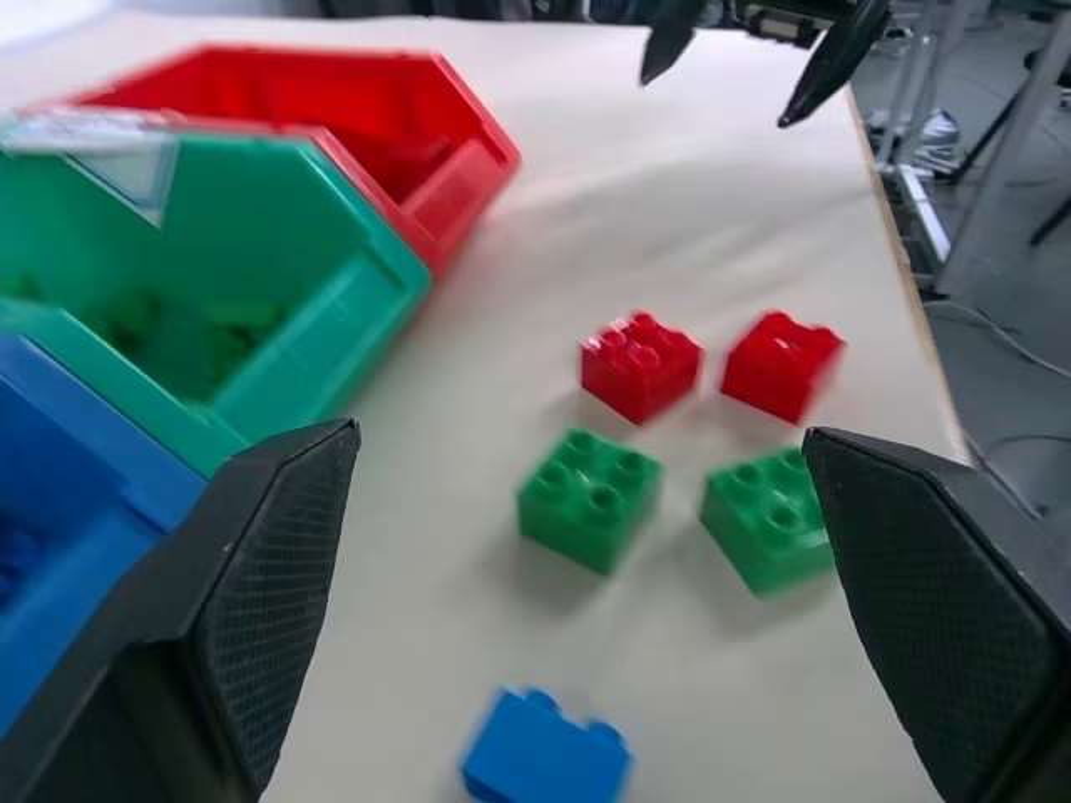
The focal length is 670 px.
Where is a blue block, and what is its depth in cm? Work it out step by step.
Location: (544, 753)
Opposite edges: (471, 746), (626, 746)
Apparent span = 626 - 471 = 155 px
Physical span ≈ 3.3 cm
Depth = focal length · physical span / apparent span = 670 · 3.3 / 155 = 14.3 cm
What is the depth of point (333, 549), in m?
0.091
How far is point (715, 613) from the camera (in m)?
0.175
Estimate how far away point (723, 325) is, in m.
0.272
